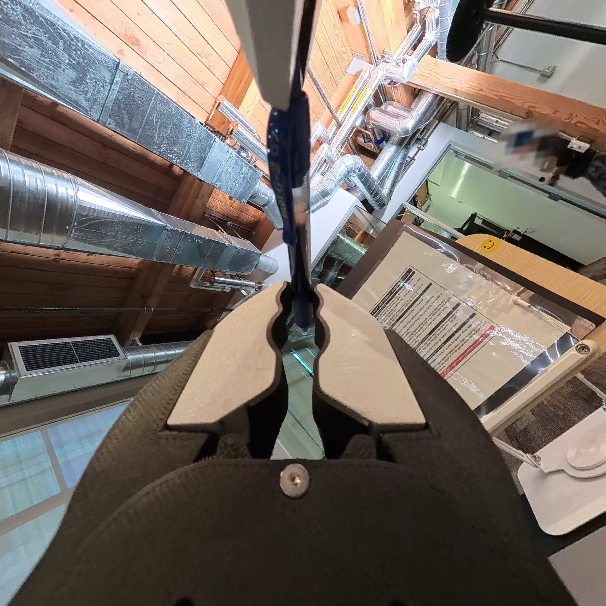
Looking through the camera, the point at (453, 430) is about 0.06 m away.
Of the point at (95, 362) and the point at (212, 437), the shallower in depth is the point at (212, 437).
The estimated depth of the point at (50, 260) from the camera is 2.10 m.
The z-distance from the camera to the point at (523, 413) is 0.33 m.
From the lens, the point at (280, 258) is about 3.31 m away.
